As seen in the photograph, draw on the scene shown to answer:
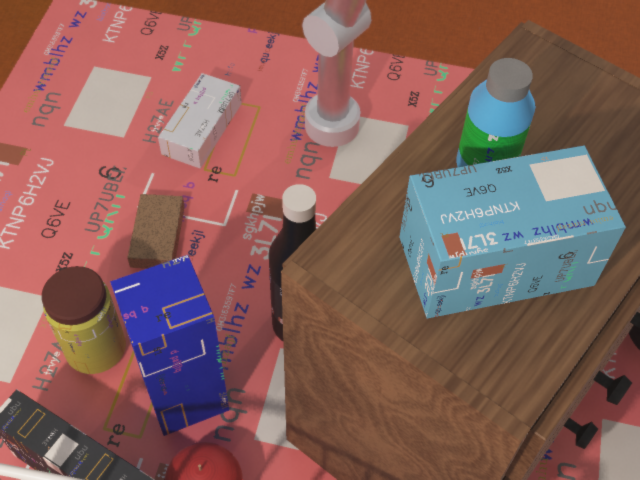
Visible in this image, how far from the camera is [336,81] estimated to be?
3.441ft

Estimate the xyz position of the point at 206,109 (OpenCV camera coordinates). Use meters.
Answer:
(-0.141, -0.162, 1.114)

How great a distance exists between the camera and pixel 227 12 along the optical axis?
7.982 feet

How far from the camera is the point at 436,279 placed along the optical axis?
58.0 centimetres

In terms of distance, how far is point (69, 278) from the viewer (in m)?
0.874

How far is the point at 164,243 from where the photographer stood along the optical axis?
1.018 metres

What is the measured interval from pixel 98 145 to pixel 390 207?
0.564m

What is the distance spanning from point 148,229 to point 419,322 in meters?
0.490

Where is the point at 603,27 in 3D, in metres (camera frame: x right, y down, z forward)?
(0.767, -0.575, 2.430)

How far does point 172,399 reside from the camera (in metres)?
0.856

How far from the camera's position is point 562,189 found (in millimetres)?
595

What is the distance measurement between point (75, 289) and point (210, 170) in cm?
29.1

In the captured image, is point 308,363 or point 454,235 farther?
point 308,363

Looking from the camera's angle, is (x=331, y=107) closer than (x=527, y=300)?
No

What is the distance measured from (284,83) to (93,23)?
0.288 m

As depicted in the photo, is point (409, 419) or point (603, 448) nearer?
point (409, 419)

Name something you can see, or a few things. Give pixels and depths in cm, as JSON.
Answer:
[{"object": "box", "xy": [156, 230], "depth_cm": 102.8}]

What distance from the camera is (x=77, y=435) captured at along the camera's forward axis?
81.8 cm
